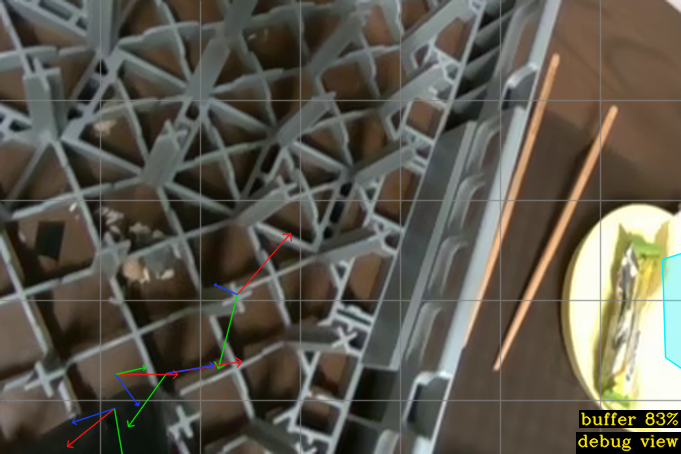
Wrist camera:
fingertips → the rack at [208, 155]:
10.6 inches
